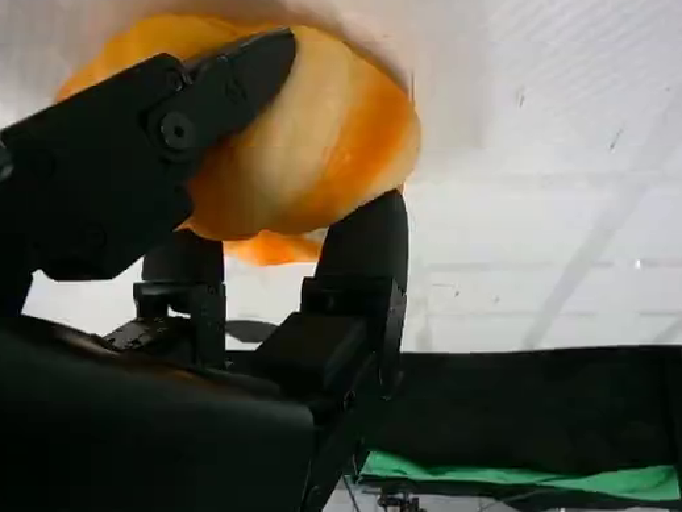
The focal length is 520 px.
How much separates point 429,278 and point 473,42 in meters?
0.183

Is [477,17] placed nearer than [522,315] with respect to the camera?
Yes

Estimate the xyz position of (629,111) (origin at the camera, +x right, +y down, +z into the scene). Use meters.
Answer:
(0.096, -0.048, 0.176)

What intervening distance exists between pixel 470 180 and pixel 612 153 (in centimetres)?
5.3

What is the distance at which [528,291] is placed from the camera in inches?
13.04

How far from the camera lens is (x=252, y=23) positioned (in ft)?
0.492

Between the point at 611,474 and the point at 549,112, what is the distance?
0.668 m

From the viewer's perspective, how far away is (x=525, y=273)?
306mm

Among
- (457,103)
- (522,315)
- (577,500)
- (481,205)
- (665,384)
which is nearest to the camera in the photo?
(457,103)

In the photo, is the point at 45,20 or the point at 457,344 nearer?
the point at 45,20

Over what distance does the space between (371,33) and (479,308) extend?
25.2 cm

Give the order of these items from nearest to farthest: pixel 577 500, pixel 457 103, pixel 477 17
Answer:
pixel 477 17, pixel 457 103, pixel 577 500

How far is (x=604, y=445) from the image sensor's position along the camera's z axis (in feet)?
2.268

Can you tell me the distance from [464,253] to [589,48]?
0.146 meters

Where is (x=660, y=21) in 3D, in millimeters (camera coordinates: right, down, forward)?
(85, -62, 142)

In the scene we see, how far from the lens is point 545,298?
339 mm

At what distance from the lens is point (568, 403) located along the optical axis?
72.5cm

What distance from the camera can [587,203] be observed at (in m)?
0.233

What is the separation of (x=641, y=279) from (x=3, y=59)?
325 millimetres

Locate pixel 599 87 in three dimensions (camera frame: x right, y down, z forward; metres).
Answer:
(0.081, -0.053, 0.167)

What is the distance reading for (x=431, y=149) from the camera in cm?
20.1

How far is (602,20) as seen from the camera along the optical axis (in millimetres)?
143

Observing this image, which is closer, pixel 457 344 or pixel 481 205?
pixel 481 205
